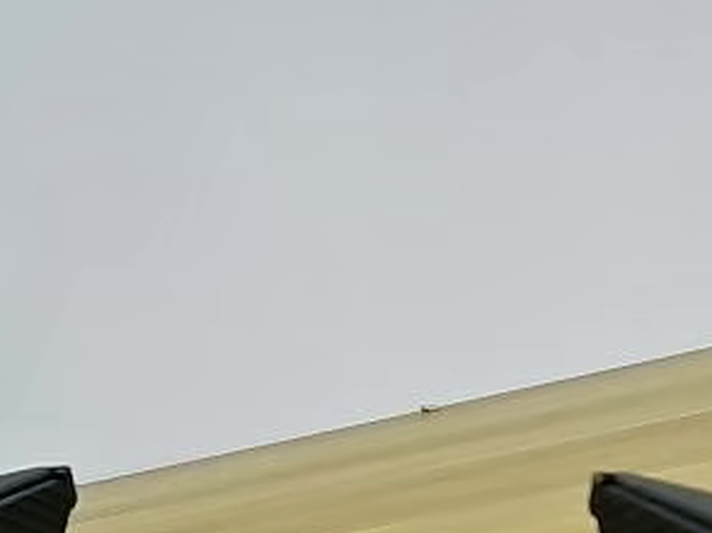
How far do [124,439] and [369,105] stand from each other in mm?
443

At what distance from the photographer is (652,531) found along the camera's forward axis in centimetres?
8.0

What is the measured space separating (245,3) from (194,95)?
0.10 meters

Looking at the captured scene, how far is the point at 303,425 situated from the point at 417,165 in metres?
0.30

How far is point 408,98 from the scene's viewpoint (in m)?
0.78

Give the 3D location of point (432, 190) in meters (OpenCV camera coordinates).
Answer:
(0.076, -0.074, 0.780)

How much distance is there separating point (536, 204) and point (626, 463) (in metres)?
0.35

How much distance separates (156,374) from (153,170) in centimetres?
21.4

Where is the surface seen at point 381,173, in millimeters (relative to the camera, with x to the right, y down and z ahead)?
(24, -91, 779)

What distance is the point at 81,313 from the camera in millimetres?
787

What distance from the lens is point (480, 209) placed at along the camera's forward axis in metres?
0.78

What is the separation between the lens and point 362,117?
77.8 cm

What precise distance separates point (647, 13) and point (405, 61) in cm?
22.9

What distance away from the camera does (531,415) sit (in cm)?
66.4

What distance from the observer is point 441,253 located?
78.3cm

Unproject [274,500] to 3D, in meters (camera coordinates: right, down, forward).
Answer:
(-0.065, 0.186, 0.563)

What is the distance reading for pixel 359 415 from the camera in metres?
0.79

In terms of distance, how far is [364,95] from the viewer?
77.7 cm
